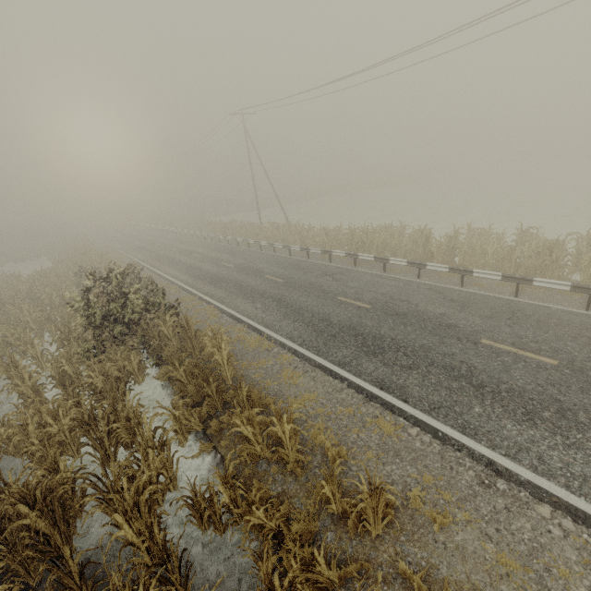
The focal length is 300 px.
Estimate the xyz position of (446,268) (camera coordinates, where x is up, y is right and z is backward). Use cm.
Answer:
(119, 662, -1296)

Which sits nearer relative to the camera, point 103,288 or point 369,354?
point 369,354

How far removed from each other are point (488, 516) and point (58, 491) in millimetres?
7517

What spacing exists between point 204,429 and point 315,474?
11.1 feet

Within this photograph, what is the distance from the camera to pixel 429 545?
185 inches

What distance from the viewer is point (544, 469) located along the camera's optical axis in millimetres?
5328

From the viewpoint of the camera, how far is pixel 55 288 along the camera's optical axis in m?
18.7

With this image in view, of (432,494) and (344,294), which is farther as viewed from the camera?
(344,294)

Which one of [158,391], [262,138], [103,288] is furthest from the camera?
[262,138]

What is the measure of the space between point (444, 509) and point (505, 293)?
9688 mm

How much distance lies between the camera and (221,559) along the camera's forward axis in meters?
5.25

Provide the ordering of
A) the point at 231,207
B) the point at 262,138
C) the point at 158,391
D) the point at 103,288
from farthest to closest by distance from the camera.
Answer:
the point at 262,138
the point at 231,207
the point at 103,288
the point at 158,391

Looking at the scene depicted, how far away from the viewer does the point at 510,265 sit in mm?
13078

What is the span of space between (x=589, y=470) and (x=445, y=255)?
12.5m

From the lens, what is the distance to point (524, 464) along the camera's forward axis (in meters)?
5.48

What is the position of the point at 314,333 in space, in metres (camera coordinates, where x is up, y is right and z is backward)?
(-1.40, 0.69, -10.80)

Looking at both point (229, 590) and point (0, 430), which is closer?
point (229, 590)

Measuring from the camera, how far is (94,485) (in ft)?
18.1

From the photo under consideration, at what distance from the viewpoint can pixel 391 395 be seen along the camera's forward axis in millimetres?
7527

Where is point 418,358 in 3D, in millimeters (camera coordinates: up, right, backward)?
(-1833, 3572, -8562)

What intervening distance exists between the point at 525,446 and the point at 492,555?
2208 mm

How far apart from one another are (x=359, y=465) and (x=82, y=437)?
7291 mm
